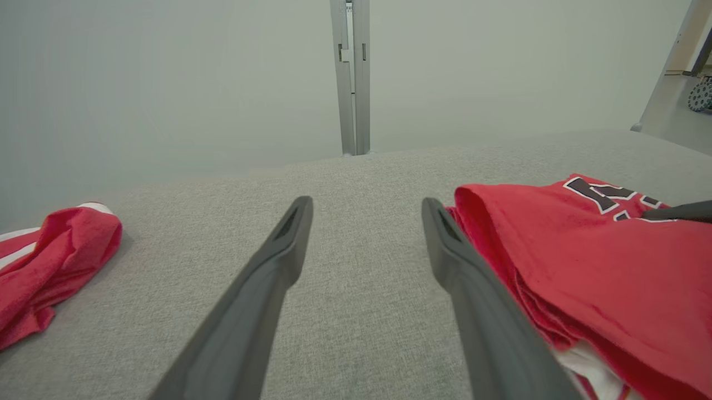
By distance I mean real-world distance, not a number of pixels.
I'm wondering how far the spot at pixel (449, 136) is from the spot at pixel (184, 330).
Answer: about 748 millimetres
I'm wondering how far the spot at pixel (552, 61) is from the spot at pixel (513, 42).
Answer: about 144 millimetres
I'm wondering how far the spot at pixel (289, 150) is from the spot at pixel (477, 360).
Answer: about 688 millimetres
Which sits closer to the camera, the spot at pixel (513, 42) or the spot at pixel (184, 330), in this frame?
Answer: the spot at pixel (184, 330)
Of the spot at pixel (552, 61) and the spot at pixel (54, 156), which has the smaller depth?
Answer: the spot at pixel (54, 156)
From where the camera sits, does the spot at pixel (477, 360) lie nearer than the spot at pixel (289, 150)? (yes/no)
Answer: yes
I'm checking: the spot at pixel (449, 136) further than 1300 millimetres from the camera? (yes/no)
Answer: no
